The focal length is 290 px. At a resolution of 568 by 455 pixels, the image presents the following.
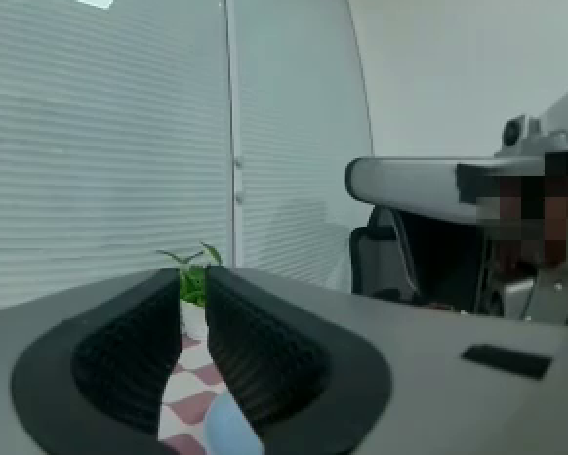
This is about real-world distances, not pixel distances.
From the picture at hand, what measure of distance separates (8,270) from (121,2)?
696mm

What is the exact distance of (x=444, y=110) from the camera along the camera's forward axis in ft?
4.984

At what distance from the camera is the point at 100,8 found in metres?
0.467

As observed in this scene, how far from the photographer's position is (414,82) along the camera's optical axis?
5.199 feet

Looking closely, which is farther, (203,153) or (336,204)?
(336,204)

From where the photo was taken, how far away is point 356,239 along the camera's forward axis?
1.407 meters

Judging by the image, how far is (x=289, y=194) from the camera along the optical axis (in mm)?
1089

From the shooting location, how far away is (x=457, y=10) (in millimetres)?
1399

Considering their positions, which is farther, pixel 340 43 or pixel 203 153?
pixel 340 43

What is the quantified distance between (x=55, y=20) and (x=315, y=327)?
0.739 metres

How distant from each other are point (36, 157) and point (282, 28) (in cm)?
103.8

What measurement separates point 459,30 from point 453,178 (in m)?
1.900

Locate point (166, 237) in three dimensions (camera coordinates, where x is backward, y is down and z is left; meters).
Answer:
(-0.723, 0.035, 0.291)

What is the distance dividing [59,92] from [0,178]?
8.80 inches

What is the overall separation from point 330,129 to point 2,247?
1277 mm

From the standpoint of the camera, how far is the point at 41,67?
402mm

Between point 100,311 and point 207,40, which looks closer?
point 100,311

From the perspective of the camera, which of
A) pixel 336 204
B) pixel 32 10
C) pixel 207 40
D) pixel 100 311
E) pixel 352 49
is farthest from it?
pixel 352 49

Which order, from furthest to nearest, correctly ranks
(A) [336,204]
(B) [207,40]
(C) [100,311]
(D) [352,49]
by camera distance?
(D) [352,49], (A) [336,204], (B) [207,40], (C) [100,311]

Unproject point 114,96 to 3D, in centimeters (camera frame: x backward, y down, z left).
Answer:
(-54.7, -28.8, 38.4)

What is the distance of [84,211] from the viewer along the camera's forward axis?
0.547 m

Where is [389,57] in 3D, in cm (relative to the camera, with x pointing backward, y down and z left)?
(-164.3, -98.1, -70.9)

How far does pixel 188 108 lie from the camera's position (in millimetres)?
717
